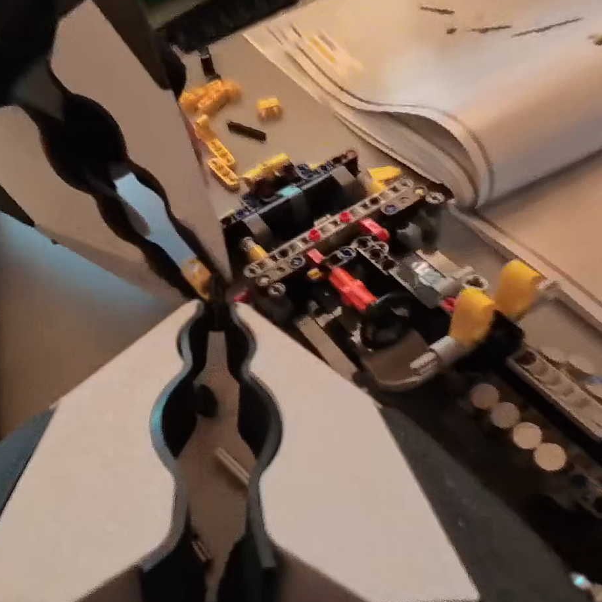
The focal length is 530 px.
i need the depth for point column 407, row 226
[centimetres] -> The depth is 25.9 cm.
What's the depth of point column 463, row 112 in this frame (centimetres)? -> Depth: 26.4 cm.
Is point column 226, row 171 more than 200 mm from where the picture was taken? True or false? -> True
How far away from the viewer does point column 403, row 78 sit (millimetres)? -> It's 357 mm away.
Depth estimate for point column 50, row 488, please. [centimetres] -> Maybe 7.2 cm.
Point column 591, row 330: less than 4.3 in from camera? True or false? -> False
